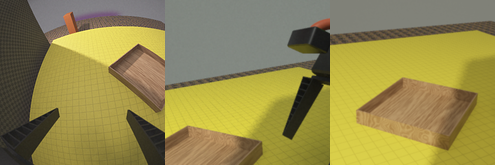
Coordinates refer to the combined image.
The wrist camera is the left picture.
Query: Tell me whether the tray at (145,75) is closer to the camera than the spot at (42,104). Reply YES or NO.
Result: YES
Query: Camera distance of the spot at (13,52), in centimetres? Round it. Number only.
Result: 26
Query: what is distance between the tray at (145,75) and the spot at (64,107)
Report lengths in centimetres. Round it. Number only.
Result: 28
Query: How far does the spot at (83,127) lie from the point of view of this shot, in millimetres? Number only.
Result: 195
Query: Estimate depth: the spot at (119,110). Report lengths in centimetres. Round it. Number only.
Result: 19
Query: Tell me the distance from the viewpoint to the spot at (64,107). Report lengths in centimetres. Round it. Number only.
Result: 24
